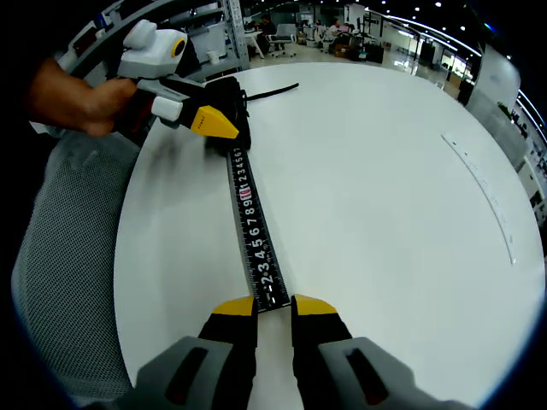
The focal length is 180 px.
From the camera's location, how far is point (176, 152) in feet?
0.776

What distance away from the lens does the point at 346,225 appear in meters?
0.156

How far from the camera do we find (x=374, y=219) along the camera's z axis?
156mm

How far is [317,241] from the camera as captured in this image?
0.152m

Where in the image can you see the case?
(229, 110)

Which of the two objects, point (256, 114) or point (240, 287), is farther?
point (256, 114)

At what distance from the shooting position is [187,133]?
0.261 metres

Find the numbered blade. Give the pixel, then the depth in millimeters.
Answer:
[254, 240], 132 millimeters

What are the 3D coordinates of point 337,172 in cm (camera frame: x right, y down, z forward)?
(6.6, -4.3, 18.8)

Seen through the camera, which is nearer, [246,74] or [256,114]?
[256,114]

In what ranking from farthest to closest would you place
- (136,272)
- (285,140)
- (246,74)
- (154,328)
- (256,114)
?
1. (246,74)
2. (256,114)
3. (285,140)
4. (136,272)
5. (154,328)

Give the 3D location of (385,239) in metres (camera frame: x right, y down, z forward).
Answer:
(0.101, 0.027, 0.145)

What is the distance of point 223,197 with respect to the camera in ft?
0.600

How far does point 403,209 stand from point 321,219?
95mm

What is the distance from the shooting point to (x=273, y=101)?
286 mm

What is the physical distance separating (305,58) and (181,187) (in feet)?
13.641

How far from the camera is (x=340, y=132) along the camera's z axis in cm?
22.4

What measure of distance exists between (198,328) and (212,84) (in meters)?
0.258

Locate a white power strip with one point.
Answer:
(485, 189)

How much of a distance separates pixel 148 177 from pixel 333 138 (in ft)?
0.892
